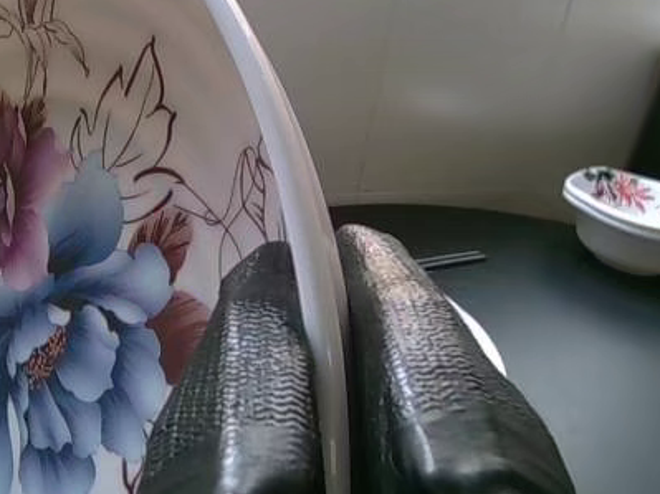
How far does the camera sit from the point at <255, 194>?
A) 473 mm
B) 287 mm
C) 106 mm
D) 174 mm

C)

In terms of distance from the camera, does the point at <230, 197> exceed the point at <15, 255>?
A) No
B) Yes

A)

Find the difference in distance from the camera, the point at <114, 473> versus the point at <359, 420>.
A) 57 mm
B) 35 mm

A)

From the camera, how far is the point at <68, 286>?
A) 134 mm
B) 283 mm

A)

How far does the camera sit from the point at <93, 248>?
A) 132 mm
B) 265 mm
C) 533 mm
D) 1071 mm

A)

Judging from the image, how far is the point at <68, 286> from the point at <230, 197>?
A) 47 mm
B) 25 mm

A)

